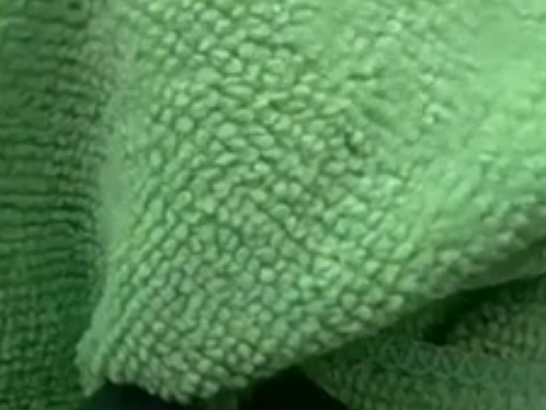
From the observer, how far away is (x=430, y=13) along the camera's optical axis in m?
0.08

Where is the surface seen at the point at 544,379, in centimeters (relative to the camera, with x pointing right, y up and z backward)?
(3.1, -2.1, -9.8)

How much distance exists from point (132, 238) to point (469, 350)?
41 mm

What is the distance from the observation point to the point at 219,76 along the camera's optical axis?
0.08 m

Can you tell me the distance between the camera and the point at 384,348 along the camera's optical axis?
9.1 cm

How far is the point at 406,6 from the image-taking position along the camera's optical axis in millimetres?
80

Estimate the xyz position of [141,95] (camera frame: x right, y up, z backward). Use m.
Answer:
(-0.013, 0.011, -0.079)

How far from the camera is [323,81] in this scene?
0.08m

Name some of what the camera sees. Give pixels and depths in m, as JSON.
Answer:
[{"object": "green towel", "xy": [277, 154], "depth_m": 0.076}]

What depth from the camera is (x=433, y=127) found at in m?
0.08

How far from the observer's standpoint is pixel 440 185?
0.248 ft

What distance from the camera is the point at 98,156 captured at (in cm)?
8.4

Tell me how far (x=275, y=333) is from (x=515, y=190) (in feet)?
0.08

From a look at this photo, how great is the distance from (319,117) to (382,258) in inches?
0.57

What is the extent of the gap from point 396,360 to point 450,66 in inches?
1.30
